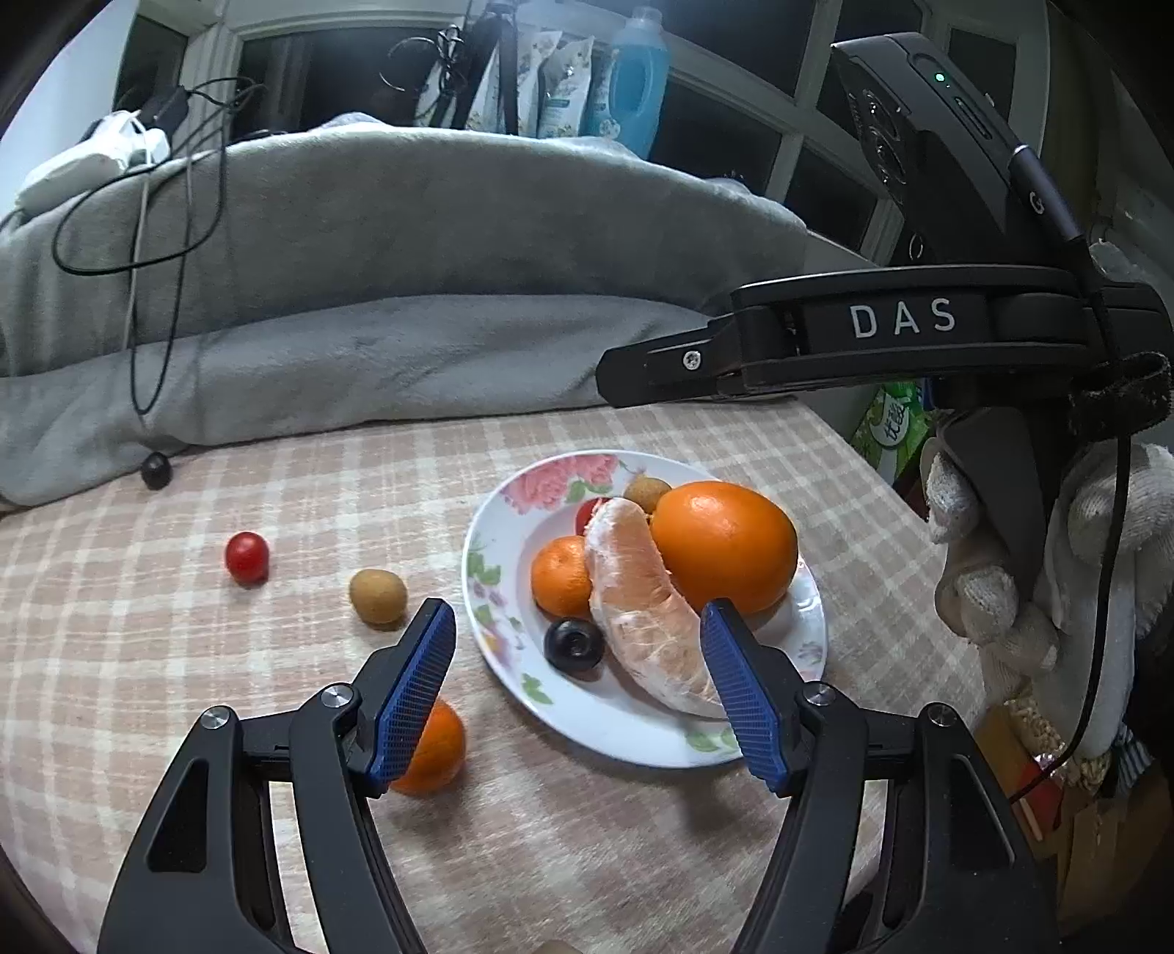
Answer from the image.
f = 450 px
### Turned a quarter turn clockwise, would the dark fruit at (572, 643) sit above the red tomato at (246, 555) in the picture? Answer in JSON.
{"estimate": "no"}

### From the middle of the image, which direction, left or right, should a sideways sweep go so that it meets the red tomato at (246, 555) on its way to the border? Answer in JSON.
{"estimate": "left"}

